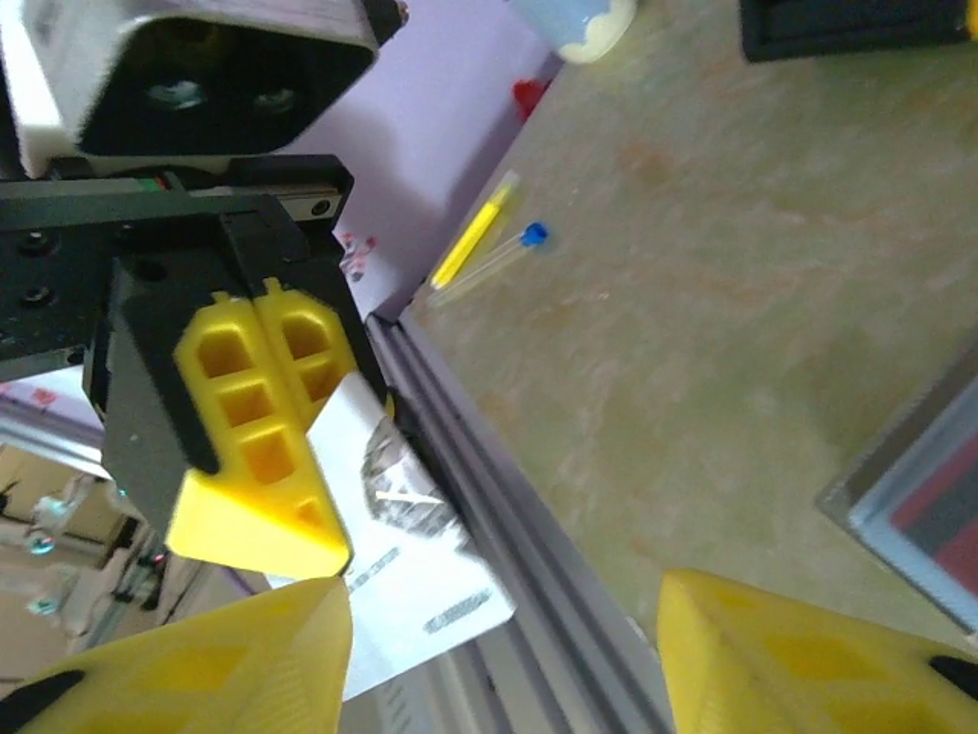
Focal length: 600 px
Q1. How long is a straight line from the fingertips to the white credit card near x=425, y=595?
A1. 2.9 cm

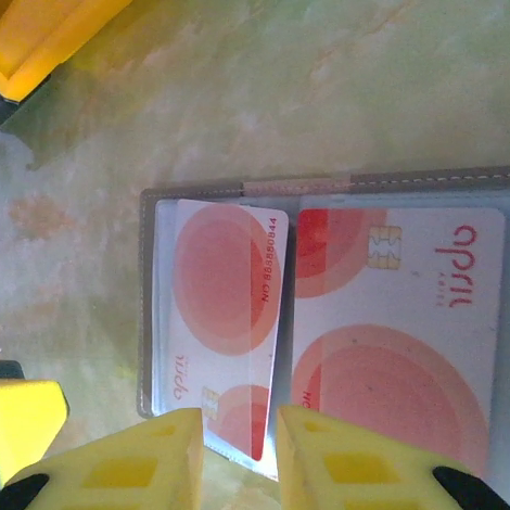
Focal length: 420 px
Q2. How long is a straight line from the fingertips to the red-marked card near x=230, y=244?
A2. 6.8 cm

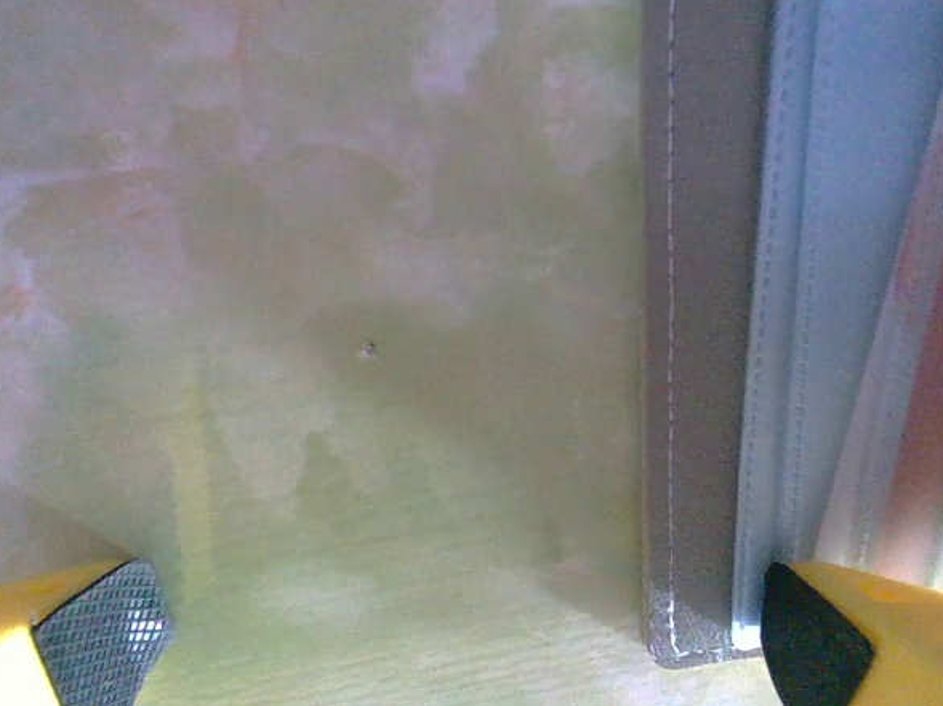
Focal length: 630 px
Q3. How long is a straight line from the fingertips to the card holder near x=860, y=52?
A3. 8.4 cm

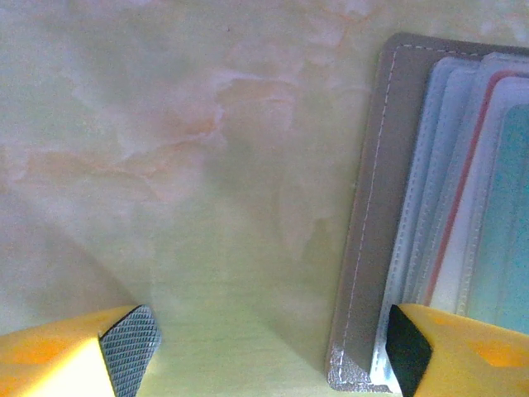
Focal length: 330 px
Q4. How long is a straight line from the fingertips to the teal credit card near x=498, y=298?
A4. 6.8 cm

